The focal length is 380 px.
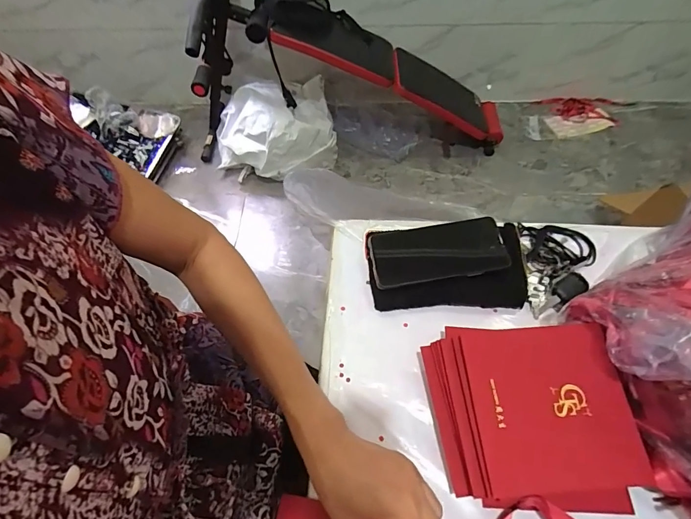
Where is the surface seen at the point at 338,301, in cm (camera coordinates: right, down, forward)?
(-0.8, 5.3, 48.6)

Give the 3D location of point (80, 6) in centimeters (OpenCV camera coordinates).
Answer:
(-110.0, -104.7, 159.3)

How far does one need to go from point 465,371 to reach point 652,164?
5.661ft

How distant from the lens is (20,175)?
0.21 metres

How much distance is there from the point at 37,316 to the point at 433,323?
0.38 m

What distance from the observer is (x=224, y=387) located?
443 mm

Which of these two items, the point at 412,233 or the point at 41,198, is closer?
the point at 41,198

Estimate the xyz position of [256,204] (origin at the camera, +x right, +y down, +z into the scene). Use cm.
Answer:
(-38.2, -23.7, 165.3)

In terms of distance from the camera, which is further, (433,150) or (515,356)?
(433,150)

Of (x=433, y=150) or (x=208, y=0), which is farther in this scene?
(x=433, y=150)

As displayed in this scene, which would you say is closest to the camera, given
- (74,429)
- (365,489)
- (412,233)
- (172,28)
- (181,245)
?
(74,429)

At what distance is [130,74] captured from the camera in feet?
5.81

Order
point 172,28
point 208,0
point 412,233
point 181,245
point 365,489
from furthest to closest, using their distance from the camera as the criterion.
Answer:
point 172,28
point 208,0
point 412,233
point 181,245
point 365,489

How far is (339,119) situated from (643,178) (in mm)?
1317

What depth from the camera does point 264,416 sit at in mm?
484

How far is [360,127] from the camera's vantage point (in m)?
1.74

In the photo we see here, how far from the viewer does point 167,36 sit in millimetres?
1614

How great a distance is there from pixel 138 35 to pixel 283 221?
1010 millimetres

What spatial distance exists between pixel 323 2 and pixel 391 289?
1.52 meters

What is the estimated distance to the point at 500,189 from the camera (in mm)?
1531

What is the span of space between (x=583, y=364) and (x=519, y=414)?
0.267 feet

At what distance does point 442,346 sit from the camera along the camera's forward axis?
0.40 m

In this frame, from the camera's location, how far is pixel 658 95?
1.63 meters
